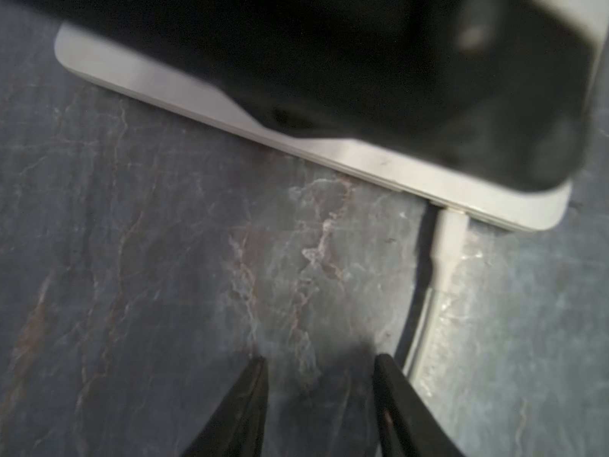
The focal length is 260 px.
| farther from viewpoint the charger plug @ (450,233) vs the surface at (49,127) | the surface at (49,127) |
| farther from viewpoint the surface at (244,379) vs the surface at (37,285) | the surface at (37,285) |
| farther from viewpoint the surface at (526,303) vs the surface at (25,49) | the surface at (25,49) |
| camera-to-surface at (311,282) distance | 11 cm |
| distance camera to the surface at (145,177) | 12 cm |
